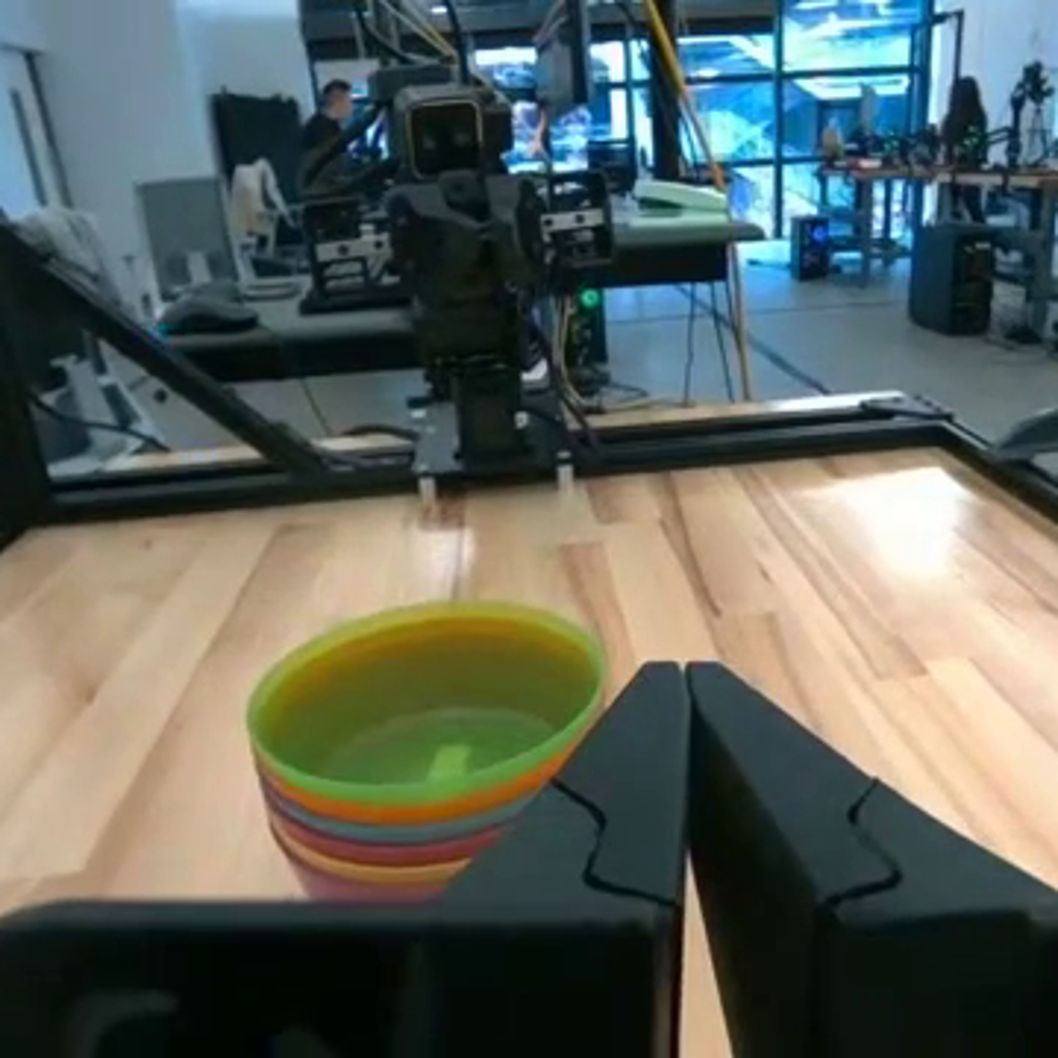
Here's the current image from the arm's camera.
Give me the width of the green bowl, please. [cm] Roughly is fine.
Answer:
11 cm
